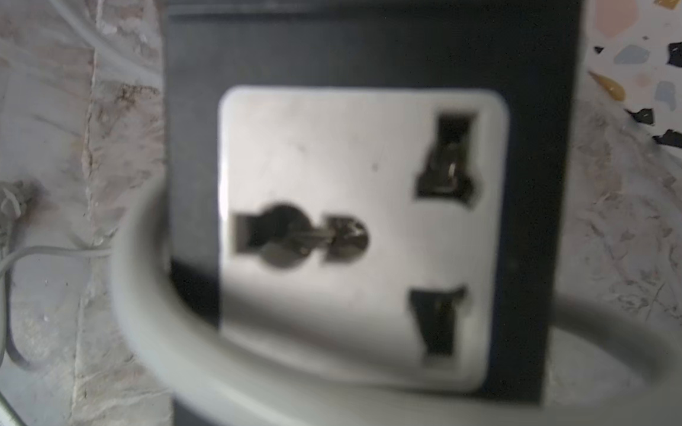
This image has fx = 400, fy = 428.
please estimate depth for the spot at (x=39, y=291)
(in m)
0.370 meters.
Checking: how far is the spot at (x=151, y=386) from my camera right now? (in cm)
36.4 centimeters.
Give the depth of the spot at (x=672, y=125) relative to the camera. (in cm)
52.8 centimeters.
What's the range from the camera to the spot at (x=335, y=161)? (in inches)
1.9 inches.
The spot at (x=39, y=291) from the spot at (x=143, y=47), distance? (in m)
0.262 meters.
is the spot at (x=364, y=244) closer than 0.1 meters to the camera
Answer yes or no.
Yes.
